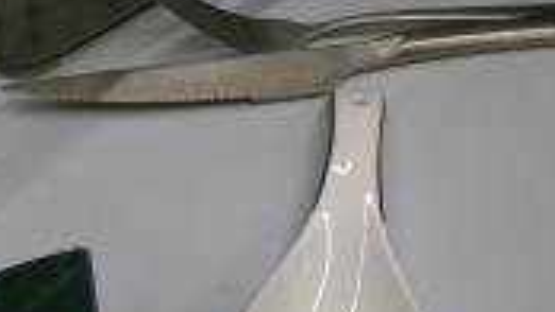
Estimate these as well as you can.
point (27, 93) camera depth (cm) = 21.8
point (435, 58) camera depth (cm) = 25.2
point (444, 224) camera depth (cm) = 19.1
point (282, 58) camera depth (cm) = 23.9
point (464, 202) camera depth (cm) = 19.7
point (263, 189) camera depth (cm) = 19.9
